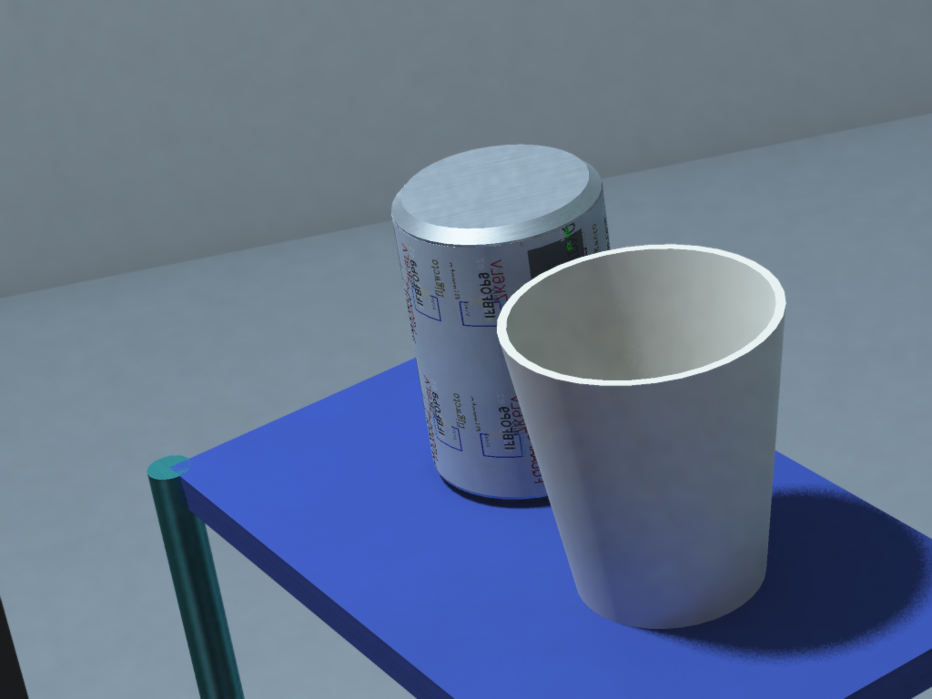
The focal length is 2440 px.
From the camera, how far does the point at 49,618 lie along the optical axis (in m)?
3.597

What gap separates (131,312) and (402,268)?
142.65 inches

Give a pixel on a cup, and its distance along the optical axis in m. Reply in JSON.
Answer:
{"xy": [655, 445], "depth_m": 0.749}

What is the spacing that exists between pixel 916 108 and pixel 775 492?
3943 mm

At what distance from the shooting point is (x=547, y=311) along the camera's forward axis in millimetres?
806

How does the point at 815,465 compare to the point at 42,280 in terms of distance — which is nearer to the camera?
the point at 815,465

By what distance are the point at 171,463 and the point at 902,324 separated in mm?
3188

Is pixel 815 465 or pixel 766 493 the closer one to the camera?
pixel 766 493

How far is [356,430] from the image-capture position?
36.77 inches

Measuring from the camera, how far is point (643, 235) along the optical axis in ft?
14.494

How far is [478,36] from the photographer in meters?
4.474

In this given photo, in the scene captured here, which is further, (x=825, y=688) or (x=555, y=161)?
(x=555, y=161)

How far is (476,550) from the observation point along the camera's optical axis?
85.1 centimetres

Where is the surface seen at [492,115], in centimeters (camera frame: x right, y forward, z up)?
(5.0, 455.0, 43.6)

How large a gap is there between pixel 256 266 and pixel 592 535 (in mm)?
3774

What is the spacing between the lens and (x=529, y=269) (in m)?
0.824

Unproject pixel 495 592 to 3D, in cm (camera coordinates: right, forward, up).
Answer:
(1.0, 82.7, -8.2)

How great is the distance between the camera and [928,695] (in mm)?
3161
